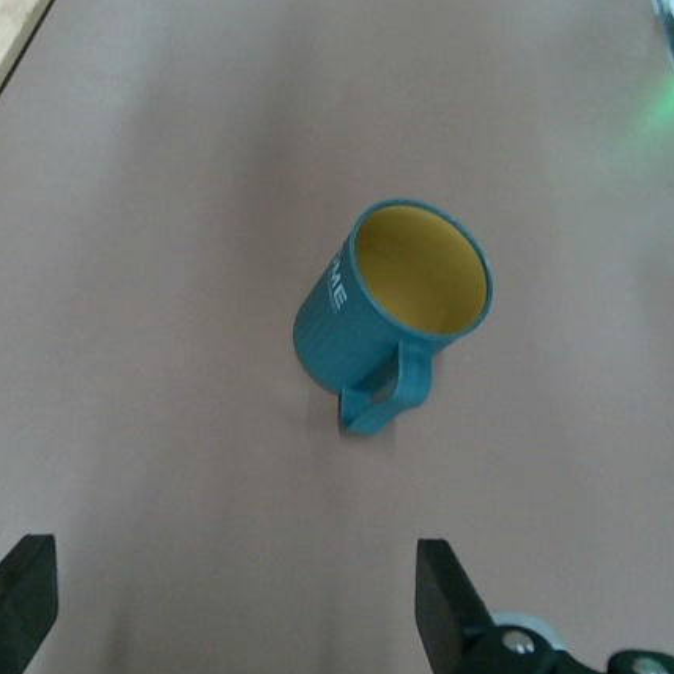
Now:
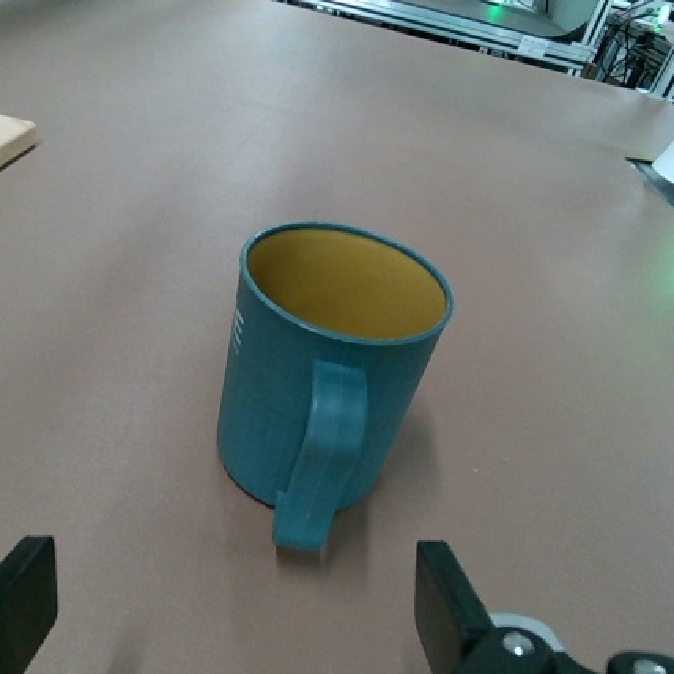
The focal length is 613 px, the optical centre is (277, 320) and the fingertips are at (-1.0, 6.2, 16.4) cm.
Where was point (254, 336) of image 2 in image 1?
[355, 312]
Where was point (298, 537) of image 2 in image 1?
[363, 430]
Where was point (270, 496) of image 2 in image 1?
[336, 388]
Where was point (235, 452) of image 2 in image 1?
[312, 358]
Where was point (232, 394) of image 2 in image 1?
[317, 325]
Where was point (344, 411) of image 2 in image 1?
[418, 381]
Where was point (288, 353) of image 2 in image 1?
[381, 333]
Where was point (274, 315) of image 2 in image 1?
[378, 311]
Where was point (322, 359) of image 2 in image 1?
[404, 343]
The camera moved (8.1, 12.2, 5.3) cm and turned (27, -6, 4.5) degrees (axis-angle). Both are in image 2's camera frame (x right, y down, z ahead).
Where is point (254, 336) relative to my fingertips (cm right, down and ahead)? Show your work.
Match in image 1: (355, 312)
Lens distortion: small
Corrected for the turn = (355, 312) rotated by (-27, 6, -4.5) degrees = (447, 615)
Shift in y = 615 - 336 = 279 px
Pixels from centre = 615 - 320 = 295 px
Depth = (focal length × move down - pixels from centre × move ahead) / shift = (613 × 12.2 - 295 × 5.3) / 279 = (7478.6 - 1563.5) / 279 = 5915.1 / 279 = 21.2 cm
Right of the camera = (x - centre x) × depth / focal length = (254 - 277) × 21.2 / 613 = -0.8 cm
Down from the camera = (y - centre y) × depth / focal length = (336 - 320) × 21.2 / 613 = 0.6 cm
From the fingertips = (right, down, depth) - fingertips = (-0.8, 0.6, 21.2) - (-1.0, 6.2, 16.4) = (0.2, -5.6, 4.8) cm
Between the fingers? no
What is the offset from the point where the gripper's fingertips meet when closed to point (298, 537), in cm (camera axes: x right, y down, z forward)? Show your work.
Match in image 1: (363, 430)
Lens distortion: small
Corrected for the turn = (363, 430) rotated by (-27, 6, -4.5) degrees = (484, 780)
Shift in y = 780 - 537 = 243 px
Pixels from centre = 780 - 320 = 460 px
Depth = (focal length × move down - pixels from centre × move ahead) / shift = (613 × 12.2 - 460 × 5.3) / 243 = (7478.6 - 2438) / 243 = 5040.6 / 243 = 20.7 cm
Right of the camera = (x - centre x) × depth / focal length = (298 - 277) × 20.7 / 613 = 0.7 cm
Down from the camera = (y - centre y) × depth / focal length = (537 - 320) × 20.7 / 613 = 7.3 cm
From the fingertips = (right, down, depth) - fingertips = (0.7, 7.3, 20.7) - (-1.0, 6.2, 16.4) = (1.7, 1.1, 4.3) cm
Between the fingers? no
